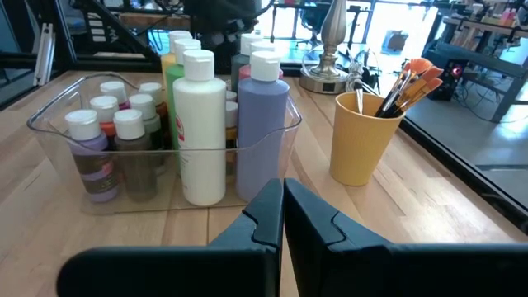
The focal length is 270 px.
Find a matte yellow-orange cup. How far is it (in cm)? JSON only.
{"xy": [364, 132], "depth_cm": 30.2}
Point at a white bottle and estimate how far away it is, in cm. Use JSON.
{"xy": [199, 89], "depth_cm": 22.9}
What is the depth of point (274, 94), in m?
0.242
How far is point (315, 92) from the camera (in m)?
0.652
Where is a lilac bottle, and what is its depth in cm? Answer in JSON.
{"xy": [262, 90], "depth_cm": 24.3}
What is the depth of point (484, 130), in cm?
255.8
